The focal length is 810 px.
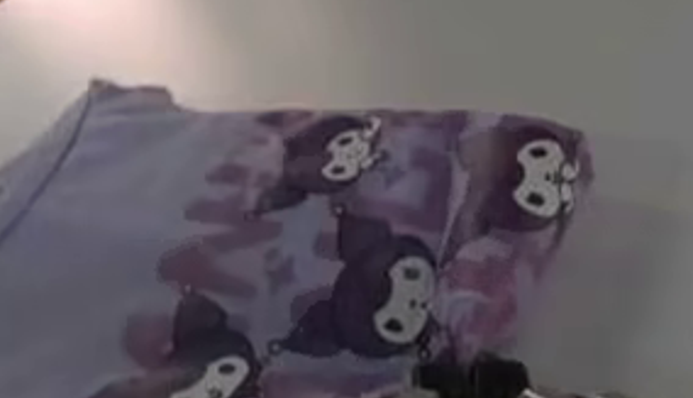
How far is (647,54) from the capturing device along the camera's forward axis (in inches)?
12.40

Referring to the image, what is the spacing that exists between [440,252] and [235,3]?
1.051ft

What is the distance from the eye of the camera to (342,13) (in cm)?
44.5

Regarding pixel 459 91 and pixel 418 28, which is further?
pixel 418 28

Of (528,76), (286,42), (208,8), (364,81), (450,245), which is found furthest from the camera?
(208,8)

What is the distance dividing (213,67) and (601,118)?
0.237 m

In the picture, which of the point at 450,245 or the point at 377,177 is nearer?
the point at 450,245

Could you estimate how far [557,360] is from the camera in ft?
0.756

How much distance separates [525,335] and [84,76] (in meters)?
0.370

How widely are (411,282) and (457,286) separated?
0.014m

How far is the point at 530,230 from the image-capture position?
0.235 meters

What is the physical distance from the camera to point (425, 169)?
26.3cm

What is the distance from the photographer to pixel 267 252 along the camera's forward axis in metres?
0.268

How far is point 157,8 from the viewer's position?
1.827ft

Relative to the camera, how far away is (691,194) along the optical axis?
25.4cm

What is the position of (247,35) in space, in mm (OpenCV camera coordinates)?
(-54, -93, 470)

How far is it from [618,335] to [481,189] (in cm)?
6.0

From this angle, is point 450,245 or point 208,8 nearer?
point 450,245

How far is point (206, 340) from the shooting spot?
0.257 m

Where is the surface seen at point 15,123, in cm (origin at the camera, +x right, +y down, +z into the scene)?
(-19.5, -4.5, 51.0)

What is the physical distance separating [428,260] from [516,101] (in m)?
0.114

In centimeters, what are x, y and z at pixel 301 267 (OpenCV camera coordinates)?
(-1.3, 2.1, 25.8)

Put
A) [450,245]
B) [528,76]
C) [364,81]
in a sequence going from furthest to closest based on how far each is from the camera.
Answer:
1. [364,81]
2. [528,76]
3. [450,245]
